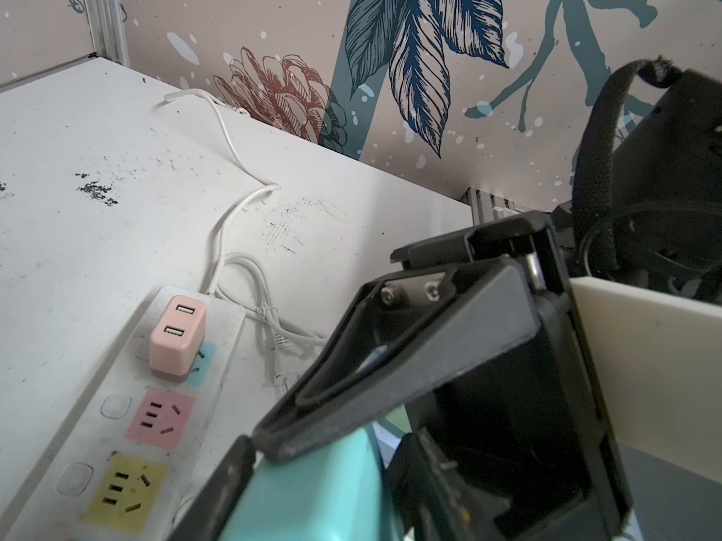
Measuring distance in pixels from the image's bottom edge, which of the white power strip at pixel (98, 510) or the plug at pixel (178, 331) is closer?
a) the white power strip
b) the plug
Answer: a
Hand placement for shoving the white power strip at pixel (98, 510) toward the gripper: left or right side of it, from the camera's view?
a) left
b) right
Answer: a
